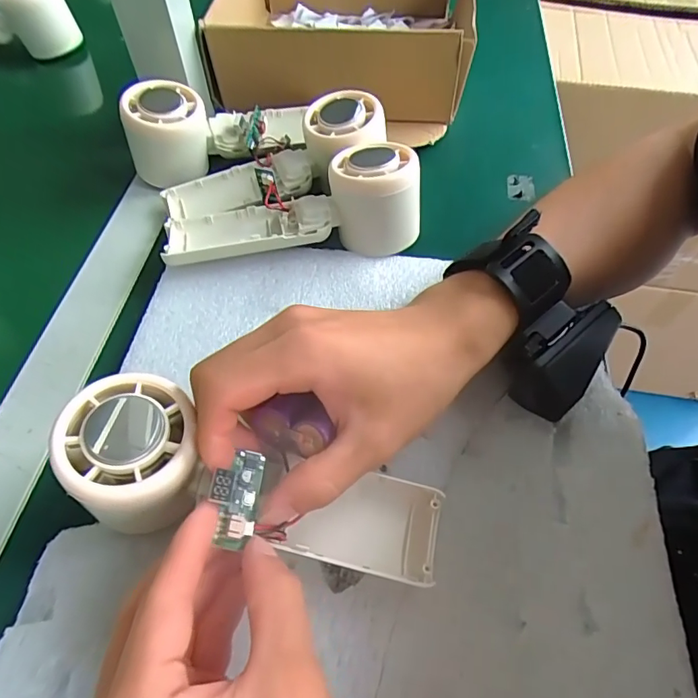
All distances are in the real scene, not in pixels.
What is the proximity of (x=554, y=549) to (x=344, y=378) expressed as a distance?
127 mm

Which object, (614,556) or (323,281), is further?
(323,281)

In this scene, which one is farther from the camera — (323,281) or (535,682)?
(323,281)

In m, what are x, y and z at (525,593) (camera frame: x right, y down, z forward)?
(0.077, 0.106, 0.214)

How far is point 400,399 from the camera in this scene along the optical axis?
20.0cm

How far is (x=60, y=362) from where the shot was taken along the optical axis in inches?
11.55

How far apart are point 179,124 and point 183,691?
32.8cm

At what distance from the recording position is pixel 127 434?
199 mm

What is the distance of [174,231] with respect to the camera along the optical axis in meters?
0.327

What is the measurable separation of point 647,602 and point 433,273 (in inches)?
7.97

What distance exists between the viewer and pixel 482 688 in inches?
7.71

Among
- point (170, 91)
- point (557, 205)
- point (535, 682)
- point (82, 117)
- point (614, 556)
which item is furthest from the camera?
point (82, 117)

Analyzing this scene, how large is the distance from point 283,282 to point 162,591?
198 mm

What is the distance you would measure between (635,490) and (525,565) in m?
0.068

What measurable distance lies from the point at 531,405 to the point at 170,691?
0.644 feet

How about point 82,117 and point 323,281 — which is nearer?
point 323,281

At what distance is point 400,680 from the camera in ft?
0.652

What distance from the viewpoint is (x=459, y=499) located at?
238 mm

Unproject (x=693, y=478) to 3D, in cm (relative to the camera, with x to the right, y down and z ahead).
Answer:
(26.3, 9.9, 37.8)

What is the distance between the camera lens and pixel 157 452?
0.199 meters

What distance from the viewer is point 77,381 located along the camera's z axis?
289mm

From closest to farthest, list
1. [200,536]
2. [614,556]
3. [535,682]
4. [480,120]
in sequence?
1. [200,536]
2. [535,682]
3. [614,556]
4. [480,120]

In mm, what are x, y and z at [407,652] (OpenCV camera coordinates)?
(24, 125, 204)
